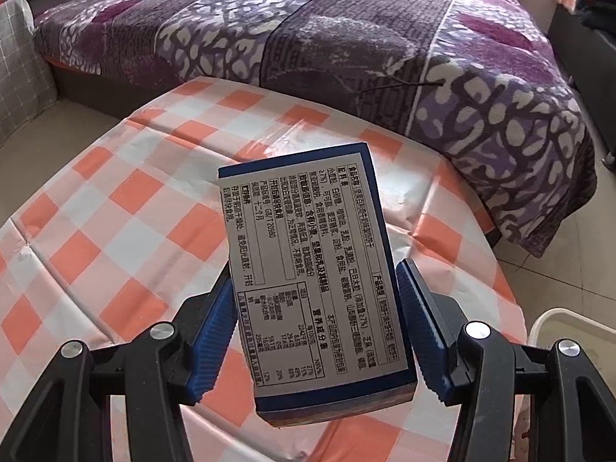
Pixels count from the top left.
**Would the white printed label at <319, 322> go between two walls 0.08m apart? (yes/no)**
yes

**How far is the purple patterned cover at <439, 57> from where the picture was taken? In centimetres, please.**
44.1cm

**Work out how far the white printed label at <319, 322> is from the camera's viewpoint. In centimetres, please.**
9.6cm

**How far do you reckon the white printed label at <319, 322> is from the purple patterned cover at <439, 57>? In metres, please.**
0.457m

